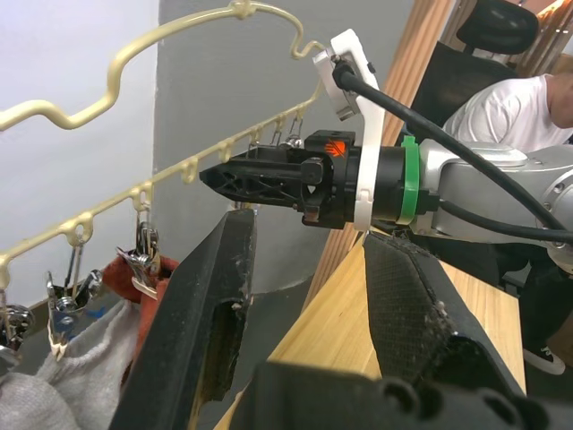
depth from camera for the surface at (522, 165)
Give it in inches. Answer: Roughly 8.0 in.
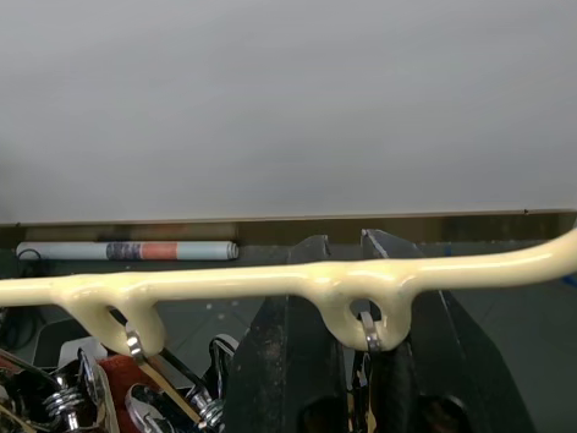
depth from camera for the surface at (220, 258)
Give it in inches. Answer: Roughly 42.8 in.
